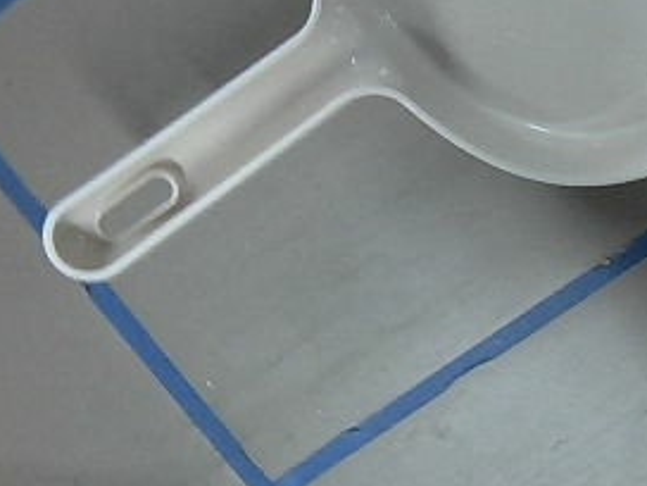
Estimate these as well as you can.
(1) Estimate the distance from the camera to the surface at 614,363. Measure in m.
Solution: Around 0.469m.
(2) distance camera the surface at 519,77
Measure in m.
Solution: Looks like 0.446m.
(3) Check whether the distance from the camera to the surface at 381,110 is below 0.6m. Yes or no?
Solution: Yes
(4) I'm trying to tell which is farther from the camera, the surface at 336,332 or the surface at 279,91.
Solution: That would be the surface at 336,332.
